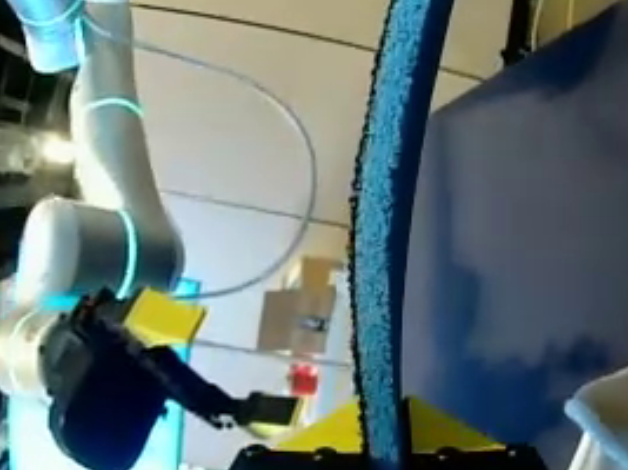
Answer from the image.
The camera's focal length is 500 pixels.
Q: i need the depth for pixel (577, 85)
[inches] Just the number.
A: 14.8
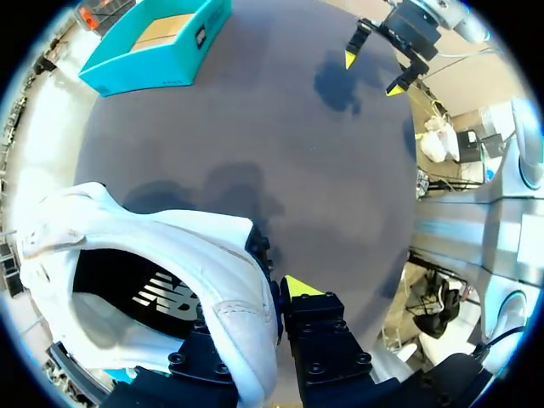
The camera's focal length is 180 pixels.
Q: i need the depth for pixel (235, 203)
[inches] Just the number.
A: 13.1
